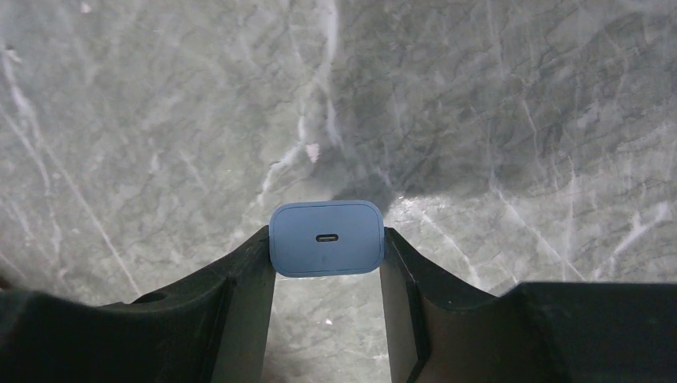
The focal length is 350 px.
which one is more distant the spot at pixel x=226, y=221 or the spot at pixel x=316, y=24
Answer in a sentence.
The spot at pixel x=226, y=221 is more distant.
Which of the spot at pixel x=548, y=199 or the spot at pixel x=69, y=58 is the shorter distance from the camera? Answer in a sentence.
The spot at pixel x=548, y=199 is closest.
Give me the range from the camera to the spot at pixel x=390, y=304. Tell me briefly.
Somewhere near 110 mm.
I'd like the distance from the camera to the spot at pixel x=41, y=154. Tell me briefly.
Close to 246 mm.
